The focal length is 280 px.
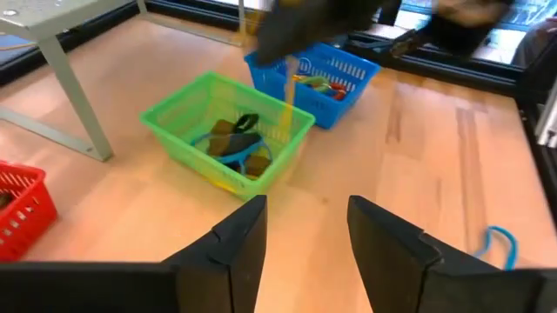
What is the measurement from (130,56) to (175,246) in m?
0.365

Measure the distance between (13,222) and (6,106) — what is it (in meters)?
0.236

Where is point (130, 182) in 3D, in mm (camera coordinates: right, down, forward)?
(-162, 25, 303)

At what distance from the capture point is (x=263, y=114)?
0.337 m

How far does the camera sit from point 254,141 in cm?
31.6

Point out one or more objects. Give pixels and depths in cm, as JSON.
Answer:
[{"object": "blue basket", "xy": [324, 70], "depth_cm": 42.7}, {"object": "green basket", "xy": [228, 142], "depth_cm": 31.5}]

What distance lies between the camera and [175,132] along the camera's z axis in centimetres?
32.3

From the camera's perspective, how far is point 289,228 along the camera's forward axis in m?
0.278

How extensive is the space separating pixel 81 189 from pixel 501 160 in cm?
49.8

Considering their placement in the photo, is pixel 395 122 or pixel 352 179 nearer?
pixel 352 179

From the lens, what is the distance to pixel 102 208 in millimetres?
280

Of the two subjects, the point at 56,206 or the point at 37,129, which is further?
the point at 37,129

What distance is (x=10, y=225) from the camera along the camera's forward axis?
225mm

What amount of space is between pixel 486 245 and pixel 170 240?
30.8 cm

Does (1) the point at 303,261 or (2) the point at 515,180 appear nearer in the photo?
(1) the point at 303,261

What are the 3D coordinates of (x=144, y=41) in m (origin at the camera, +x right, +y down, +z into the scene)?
(-0.245, -0.212, 0.503)

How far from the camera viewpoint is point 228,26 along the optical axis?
1.779ft

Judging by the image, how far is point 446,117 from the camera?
40.9 centimetres
